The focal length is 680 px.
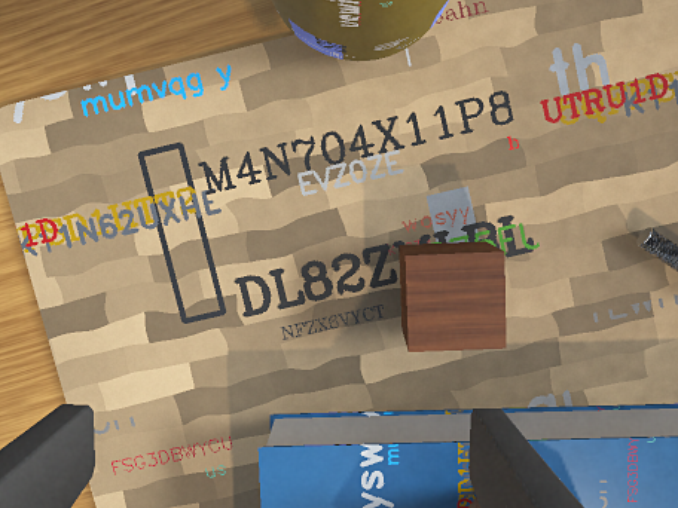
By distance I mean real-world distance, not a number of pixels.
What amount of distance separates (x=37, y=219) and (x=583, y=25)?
0.210 m

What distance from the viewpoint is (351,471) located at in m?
0.228

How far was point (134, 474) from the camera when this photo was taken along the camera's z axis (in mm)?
263

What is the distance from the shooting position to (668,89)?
241 mm

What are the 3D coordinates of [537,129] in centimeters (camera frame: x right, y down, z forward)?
(7.2, -4.5, 24.4)

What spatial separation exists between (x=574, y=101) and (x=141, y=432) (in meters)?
0.203

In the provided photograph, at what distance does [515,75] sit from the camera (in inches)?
9.52

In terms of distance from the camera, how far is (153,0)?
9.59 inches

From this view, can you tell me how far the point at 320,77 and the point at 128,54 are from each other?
0.231 feet

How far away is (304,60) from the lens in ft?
0.797

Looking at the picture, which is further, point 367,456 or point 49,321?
point 49,321

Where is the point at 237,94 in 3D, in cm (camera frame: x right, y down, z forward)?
(-3.7, -5.8, 24.5)

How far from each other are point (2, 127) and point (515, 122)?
0.186m

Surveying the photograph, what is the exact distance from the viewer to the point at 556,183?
0.807ft

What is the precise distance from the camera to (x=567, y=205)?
247mm
